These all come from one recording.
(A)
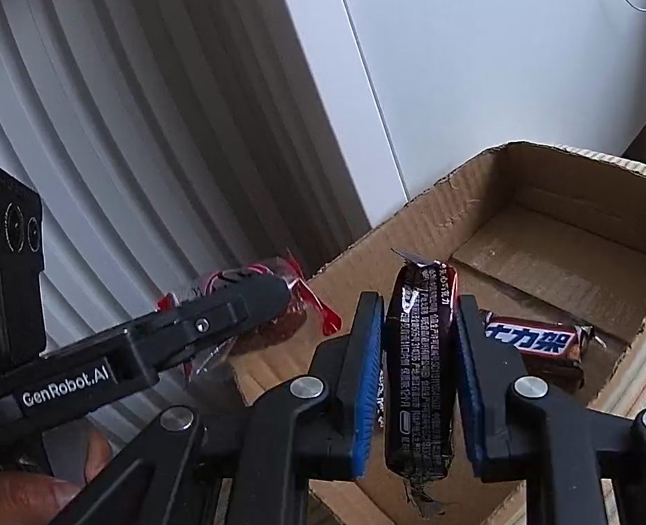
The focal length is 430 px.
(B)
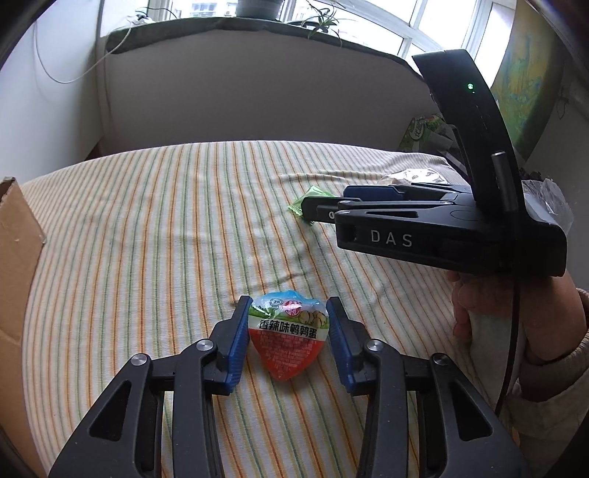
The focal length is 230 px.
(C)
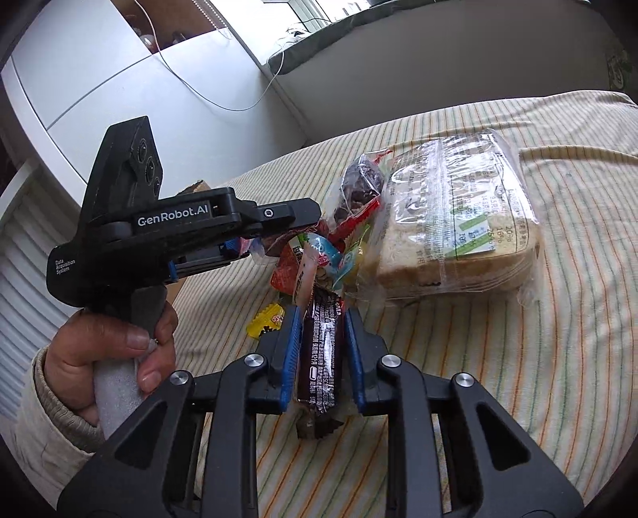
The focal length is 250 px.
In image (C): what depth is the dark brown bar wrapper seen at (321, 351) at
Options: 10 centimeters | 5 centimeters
10 centimeters
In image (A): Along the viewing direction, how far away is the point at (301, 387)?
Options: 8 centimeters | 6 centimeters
8 centimeters
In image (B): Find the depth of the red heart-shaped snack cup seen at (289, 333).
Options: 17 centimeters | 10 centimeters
10 centimeters
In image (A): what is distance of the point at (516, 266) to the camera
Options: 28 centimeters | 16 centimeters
28 centimeters
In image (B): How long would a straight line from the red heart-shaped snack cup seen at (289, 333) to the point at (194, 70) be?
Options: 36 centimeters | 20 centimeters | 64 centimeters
64 centimeters
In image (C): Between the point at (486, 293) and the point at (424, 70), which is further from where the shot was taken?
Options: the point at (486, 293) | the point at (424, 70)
the point at (424, 70)
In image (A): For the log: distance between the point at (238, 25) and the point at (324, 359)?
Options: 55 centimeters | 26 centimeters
26 centimeters
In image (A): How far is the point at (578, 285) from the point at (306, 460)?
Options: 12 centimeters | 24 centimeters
24 centimeters
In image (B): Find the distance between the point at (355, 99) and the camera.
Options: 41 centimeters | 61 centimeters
61 centimeters
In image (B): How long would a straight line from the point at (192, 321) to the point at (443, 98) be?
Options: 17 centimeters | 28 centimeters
17 centimeters
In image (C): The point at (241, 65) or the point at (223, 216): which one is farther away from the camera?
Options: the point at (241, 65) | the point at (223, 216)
the point at (241, 65)
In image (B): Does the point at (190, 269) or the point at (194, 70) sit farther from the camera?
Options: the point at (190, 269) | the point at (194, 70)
the point at (194, 70)
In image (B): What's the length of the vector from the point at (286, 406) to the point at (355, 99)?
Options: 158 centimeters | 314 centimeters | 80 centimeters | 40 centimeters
80 centimeters
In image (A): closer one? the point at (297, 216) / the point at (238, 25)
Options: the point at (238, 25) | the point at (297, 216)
the point at (238, 25)
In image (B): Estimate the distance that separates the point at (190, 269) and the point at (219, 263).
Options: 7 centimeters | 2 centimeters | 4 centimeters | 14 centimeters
2 centimeters
